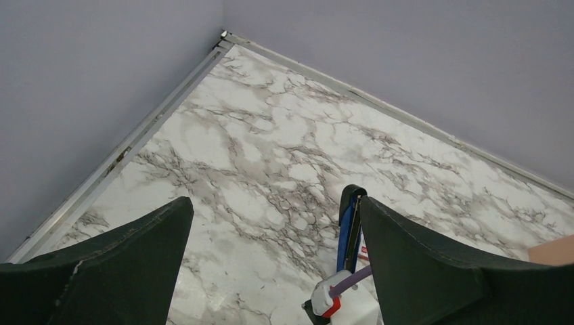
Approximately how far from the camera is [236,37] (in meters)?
0.706

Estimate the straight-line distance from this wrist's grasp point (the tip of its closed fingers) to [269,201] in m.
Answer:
0.345

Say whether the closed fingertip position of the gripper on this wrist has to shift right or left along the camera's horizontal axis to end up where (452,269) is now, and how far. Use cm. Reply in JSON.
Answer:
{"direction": "right", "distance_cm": 4.5}

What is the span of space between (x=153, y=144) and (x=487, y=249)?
0.635 metres

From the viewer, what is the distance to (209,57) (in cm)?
66.5

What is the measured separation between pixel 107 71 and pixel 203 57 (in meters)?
0.301

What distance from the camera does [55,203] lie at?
0.425 metres

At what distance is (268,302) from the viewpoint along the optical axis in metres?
0.408

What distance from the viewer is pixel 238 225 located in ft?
1.497

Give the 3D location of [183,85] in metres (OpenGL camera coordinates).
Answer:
(-0.219, 0.165, -0.601)

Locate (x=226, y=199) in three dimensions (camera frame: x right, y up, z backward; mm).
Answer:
(-102, -54, -474)

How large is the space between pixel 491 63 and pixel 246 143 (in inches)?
19.46

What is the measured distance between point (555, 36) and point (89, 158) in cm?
79.3

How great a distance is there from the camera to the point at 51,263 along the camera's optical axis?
66mm

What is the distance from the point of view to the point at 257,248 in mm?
445

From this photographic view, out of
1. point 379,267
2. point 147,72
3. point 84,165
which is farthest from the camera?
point 147,72

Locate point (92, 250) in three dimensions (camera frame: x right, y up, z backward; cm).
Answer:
(-5.4, -2.3, -8.0)

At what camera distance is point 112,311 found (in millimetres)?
81

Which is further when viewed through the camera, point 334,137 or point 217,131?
point 334,137

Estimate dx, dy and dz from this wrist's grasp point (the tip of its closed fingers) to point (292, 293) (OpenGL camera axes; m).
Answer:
(0.012, -0.166, -0.274)

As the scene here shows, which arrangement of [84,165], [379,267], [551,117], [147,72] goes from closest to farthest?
[379,267] < [84,165] < [147,72] < [551,117]

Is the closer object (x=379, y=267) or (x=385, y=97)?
(x=379, y=267)

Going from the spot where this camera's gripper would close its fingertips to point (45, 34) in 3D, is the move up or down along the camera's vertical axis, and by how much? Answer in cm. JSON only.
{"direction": "up", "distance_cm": 16.1}

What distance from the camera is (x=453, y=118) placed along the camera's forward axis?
676mm

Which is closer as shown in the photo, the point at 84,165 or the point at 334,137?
the point at 84,165

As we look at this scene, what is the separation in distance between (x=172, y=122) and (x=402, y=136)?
1.578ft

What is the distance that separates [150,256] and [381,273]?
8.8 cm
